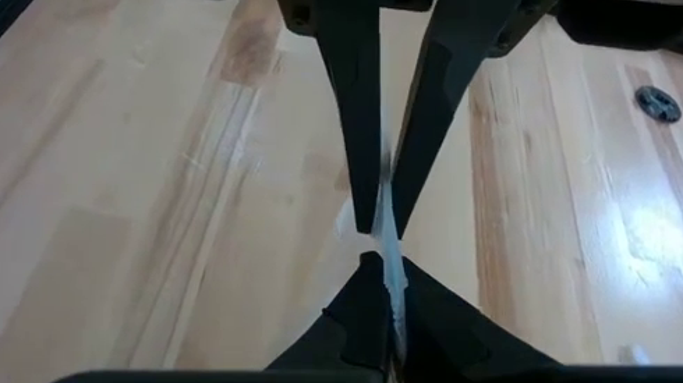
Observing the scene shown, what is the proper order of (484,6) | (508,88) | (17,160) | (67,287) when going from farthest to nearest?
(508,88) > (17,160) > (67,287) > (484,6)

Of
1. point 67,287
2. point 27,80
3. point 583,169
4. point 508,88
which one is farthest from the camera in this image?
point 508,88

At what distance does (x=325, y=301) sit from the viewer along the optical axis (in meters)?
0.291

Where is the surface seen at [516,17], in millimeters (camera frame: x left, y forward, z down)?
(-49, 124, -48)

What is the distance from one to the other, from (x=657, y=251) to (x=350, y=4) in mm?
380

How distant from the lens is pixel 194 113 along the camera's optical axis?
0.351 meters

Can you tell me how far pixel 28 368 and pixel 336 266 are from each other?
0.180 m

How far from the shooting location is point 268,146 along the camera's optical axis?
34.9 cm

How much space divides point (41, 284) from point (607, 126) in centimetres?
49.3

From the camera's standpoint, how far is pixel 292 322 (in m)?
0.280

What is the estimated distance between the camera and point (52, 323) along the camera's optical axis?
0.253m

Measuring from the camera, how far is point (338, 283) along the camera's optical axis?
30.0 cm

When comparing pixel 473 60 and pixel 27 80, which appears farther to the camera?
pixel 27 80

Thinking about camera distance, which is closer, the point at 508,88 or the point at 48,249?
the point at 48,249

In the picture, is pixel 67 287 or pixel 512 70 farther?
pixel 512 70

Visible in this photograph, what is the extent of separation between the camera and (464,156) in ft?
1.263

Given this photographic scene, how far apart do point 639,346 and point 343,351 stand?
1.139 feet

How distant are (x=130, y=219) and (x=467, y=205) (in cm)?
24.4

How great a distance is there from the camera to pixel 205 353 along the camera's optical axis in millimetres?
260

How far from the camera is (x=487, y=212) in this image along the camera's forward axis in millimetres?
357

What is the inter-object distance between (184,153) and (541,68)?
0.372 m

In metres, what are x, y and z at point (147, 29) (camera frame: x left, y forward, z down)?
(0.165, 0.390, -0.138)

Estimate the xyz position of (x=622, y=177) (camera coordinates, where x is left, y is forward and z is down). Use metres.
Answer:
(-0.262, 0.411, -0.013)
